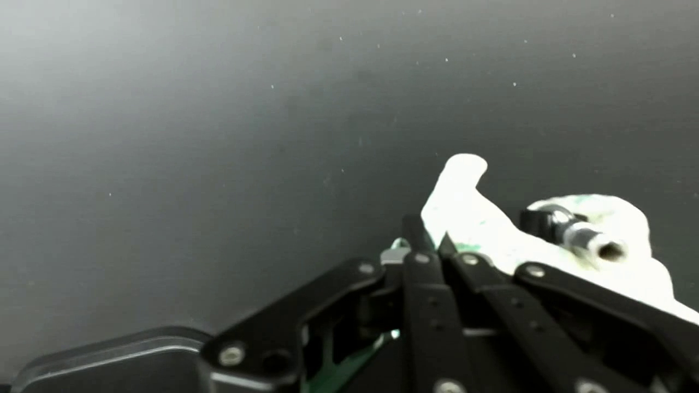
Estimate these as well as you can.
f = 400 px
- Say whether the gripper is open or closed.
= The gripper looks closed, with its fingers together.
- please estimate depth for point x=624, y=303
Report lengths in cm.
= 10.5
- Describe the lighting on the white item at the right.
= Very bright and overexposed
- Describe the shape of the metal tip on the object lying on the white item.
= Cylindrical with a round opening
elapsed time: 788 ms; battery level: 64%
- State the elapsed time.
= 788 ms
